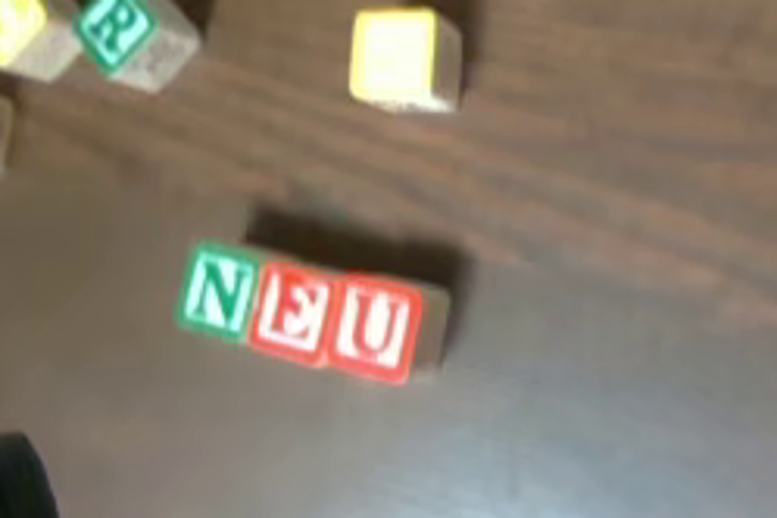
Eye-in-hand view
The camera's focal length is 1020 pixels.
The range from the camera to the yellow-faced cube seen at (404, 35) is 13.9 inches.
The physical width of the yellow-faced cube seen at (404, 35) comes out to 1.5 inches.
